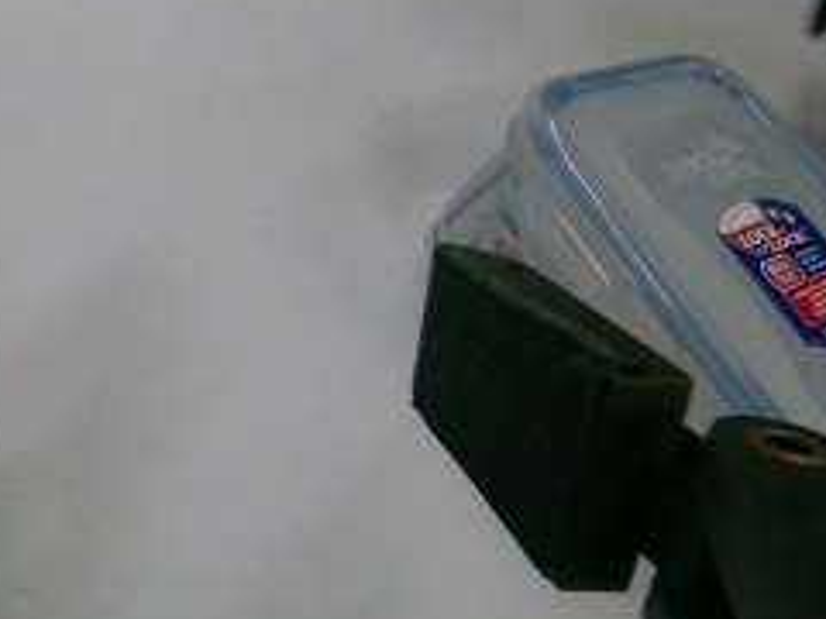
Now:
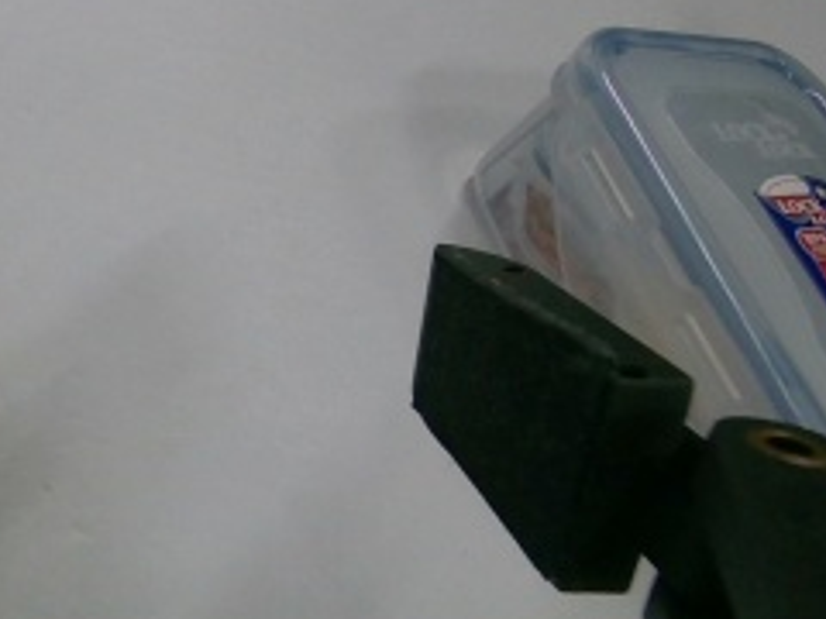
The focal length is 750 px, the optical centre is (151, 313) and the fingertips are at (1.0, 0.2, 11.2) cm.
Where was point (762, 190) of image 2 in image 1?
[722, 228]
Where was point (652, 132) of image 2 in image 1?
[611, 189]
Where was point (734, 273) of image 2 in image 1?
[707, 319]
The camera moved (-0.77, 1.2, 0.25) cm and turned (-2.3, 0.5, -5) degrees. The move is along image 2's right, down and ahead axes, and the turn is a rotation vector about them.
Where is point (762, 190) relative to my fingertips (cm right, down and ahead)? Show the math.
In image 1: (722, 228)
Lens distortion: small
Without the rotation = (722, 228) rotated by (2.3, -0.5, 5) degrees = (721, 248)
Parallax in y = 248 - 190 = 58 px
Pixels from centre = 248 - 313 = -65 px
Depth = (focal length · move down - pixels from centre · move ahead) / parallax = (750 · 1.2 - (-65) · 0.25) / 58 = (900 - (-16.25)) / 58 = 916.25 / 58 = 15.8 cm
Right of the camera = (x - centre x) · depth / focal length = (762 - 151) · 15.8 / 750 = 12.9 cm
Down from the camera = (y - centre y) · depth / focal length = (190 - 313) · 15.8 / 750 = -2.6 cm
From the fingertips = (right, down, depth) - fingertips = (12.9, -2.6, 15.8) - (1.0, 0.2, 11.2) = (11.9, -2.8, 4.6) cm
Would the fingertips close on that exact spot? no
